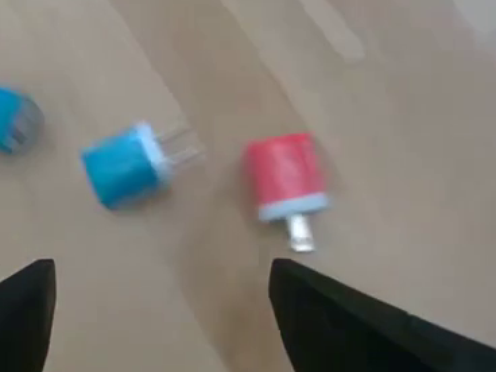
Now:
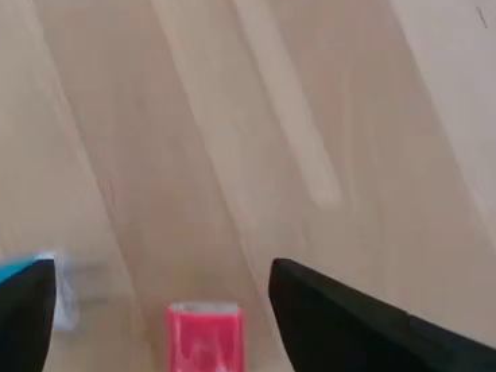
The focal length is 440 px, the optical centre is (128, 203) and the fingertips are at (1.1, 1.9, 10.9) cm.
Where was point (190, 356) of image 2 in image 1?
[271, 173]
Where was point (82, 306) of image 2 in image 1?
[172, 168]
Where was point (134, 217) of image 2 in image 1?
[198, 94]
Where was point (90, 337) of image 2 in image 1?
[182, 195]
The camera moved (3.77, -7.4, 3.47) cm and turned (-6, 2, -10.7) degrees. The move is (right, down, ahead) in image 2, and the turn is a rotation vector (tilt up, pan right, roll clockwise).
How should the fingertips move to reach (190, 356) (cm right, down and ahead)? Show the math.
Same point in image 1: (271, 173)
Lens distortion: small
With the camera's turn undone = (271, 173) rotated by (6, -2, 10.7) degrees = (263, 153)
Parallax in y = 153 - 356 = -203 px
Pixels from centre = 153 - 203 = -50 px
Depth = (focal length · move down - pixels from centre · move ahead) / parallax = (440 · (-7.4) - (-50) · 3.47) / (-203) = (-3256 - (-173.5)) / (-203) = -3082.5 / (-203) = 15.2 cm
Right of the camera = (x - centre x) · depth / focal length = (190 - 128) · 15.2 / 440 = 2.1 cm
Down from the camera = (y - centre y) · depth / focal length = (356 - 203) · 15.2 / 440 = 5.3 cm
Offset = (right, down, depth) - fingertips = (2.1, 5.3, 15.2) - (1.1, 1.9, 10.9) = (1.0, 3.4, 4.3) cm
Between the fingers? no
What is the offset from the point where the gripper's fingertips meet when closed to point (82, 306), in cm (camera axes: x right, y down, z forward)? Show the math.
Same point in image 1: (172, 168)
Lens distortion: small
With the camera's turn undone = (172, 168) rotated by (6, -2, 10.7) degrees = (167, 129)
Parallax in y = 129 - 306 = -177 px
Pixels from centre = 129 - 203 = -74 px
Depth = (focal length · move down - pixels from centre · move ahead) / parallax = (440 · (-7.4) - (-74) · 3.47) / (-177) = (-3256 - (-256.78)) / (-177) = -2999.22 / (-177) = 16.9 cm
Right of the camera = (x - centre x) · depth / focal length = (82 - 128) · 16.9 / 440 = -1.8 cm
Down from the camera = (y - centre y) · depth / focal length = (306 - 203) · 16.9 / 440 = 4.0 cm
Offset = (right, down, depth) - fingertips = (-1.8, 4.0, 16.9) - (1.1, 1.9, 10.9) = (-2.9, 2.1, 6.0) cm
Between the fingers? no
